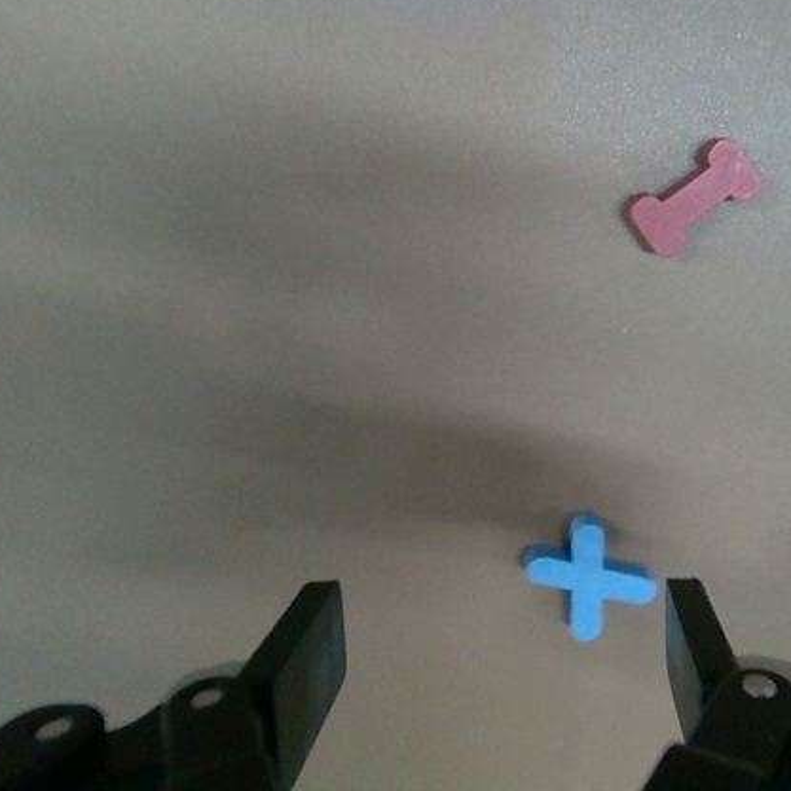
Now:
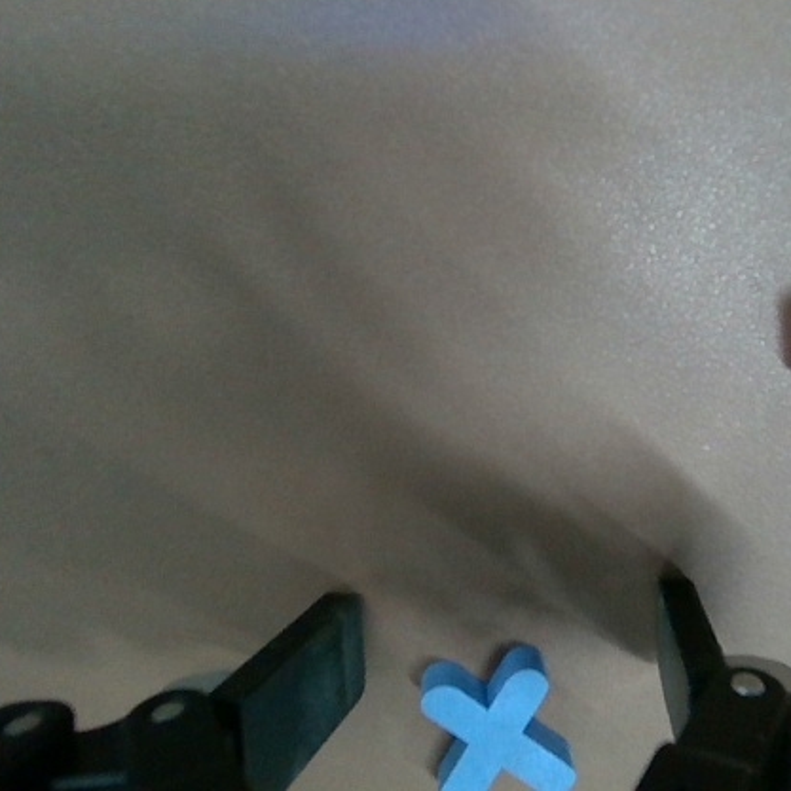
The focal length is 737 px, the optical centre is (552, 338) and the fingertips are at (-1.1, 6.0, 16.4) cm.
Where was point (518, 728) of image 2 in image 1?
[599, 566]
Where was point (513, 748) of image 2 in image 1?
[603, 581]
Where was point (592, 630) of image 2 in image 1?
[618, 484]
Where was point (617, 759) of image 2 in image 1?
[681, 563]
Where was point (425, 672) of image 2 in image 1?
[526, 557]
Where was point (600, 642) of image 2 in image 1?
[627, 492]
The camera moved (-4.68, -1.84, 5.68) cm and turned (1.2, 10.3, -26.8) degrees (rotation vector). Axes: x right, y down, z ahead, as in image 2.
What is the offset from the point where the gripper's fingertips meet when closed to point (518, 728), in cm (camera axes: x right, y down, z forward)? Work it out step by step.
In image 1: (599, 566)
Lens distortion: small
With the camera's turn undone = (599, 566) rotated by (-1.2, -10.3, 26.8) degrees = (356, 552)
Disparity in y = 552 − 728 = -176 px
Pixels from centre = 552 − 338 = 214 px
Depth = (focal length × move down − pixels from centre × move ahead) / disparity = (737 × (-1.84) − 214 × 5.68) / (-176) = (-1356.08 − 1215.52) / (-176) = -2571.6 / (-176) = 14.6 cm
Right of the camera = (x − centre x) × depth / focal length = (518 − 552) × 14.6 / 737 = -0.7 cm
Down from the camera = (y − centre y) × depth / focal length = (728 − 338) × 14.6 / 737 = 7.7 cm
Offset = (right, down, depth) − fingertips = (-0.7, 7.7, 14.6) − (-1.1, 6.0, 16.4) = (0.4, 1.7, -1.8) cm
Would the fingertips close on that exact spot? maybe
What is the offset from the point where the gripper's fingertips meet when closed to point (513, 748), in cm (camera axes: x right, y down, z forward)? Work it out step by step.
In image 1: (603, 581)
Lens distortion: small
With the camera's turn undone = (603, 581) rotated by (-1.2, -10.3, 26.8) degrees = (353, 568)
Disparity in y = 568 − 748 = -180 px
Pixels from centre = 568 − 338 = 230 px
Depth = (focal length × move down − pixels from centre × move ahead) / disparity = (737 × (-1.84) − 230 × 5.68) / (-180) = (-1356.08 − 1306.4) / (-180) = -2662.48 / (-180) = 14.8 cm
Right of the camera = (x − centre x) × depth / focal length = (513 − 552) × 14.8 / 737 = -0.8 cm
Down from the camera = (y − centre y) × depth / focal length = (748 − 338) × 14.8 / 737 = 8.2 cm
Offset = (right, down, depth) − fingertips = (-0.8, 8.2, 14.8) − (-1.1, 6.0, 16.4) = (0.3, 2.2, -1.6) cm
Would the fingertips close on that exact spot? no
